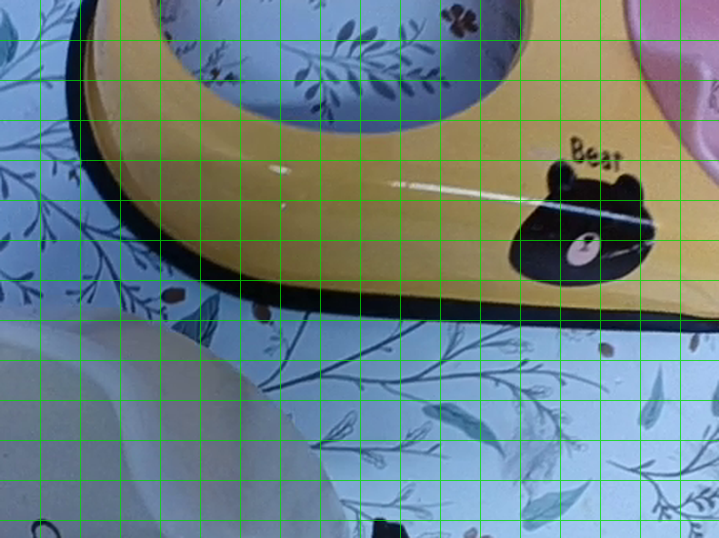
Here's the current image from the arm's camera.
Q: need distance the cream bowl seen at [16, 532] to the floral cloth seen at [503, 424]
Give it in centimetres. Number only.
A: 15.7
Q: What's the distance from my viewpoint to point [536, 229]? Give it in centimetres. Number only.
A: 15.6
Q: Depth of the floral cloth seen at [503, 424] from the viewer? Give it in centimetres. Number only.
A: 18.3
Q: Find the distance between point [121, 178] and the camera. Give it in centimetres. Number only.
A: 17.0
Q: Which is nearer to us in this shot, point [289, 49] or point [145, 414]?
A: point [145, 414]
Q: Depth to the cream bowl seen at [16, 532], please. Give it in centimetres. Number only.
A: 8.2
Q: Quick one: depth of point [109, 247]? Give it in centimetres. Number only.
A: 17.4
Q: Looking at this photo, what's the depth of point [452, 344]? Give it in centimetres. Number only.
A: 18.5
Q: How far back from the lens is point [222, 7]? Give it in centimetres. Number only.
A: 19.5
